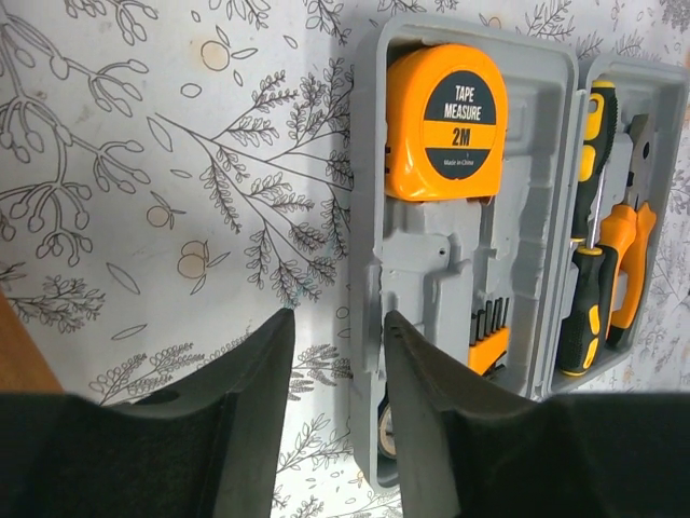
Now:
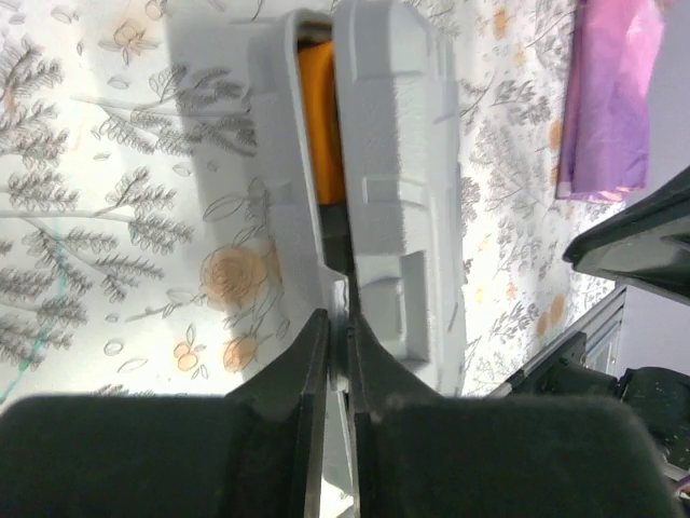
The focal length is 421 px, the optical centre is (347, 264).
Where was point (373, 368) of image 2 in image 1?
on the gripper
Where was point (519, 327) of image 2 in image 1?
hidden
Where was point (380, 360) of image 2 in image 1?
on the gripper
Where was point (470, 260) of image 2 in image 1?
hidden
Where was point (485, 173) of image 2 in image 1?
hidden
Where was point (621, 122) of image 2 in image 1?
out of view
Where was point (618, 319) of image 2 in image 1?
out of view
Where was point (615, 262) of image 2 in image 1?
out of view
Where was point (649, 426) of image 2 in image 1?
out of view
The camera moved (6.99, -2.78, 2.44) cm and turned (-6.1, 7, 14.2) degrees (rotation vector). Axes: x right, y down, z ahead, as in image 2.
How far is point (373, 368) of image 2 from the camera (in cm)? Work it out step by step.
Match in image 1: it moves with the camera, so can't triangulate
Depth ≈ 9.1 cm
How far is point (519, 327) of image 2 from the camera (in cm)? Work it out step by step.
Match in image 1: hidden, so can't triangulate
Depth ≈ 42.4 cm
